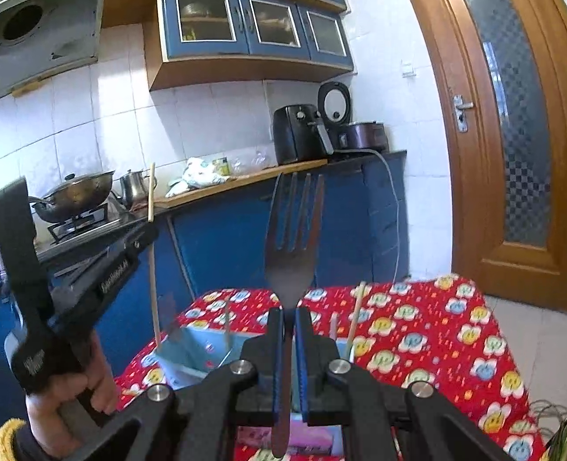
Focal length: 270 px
- Tell me if the red flowered cloth @ (440,337) is farther away than pixel (424,140).
- No
- Tell me if pixel (157,290) is farther away than pixel (227,58).
- No
- Tell me if pixel (347,147) is farther away than pixel (240,342).
- Yes
- Tell me if pixel (111,81) is farther away than pixel (163,375).
- Yes
- Measure the red flowered cloth @ (440,337) to pixel (227,58), straight line.
- I get 115.3 centimetres.
- how far apart pixel (111,81) and pixel (157,290)
- Around 97.9 centimetres.
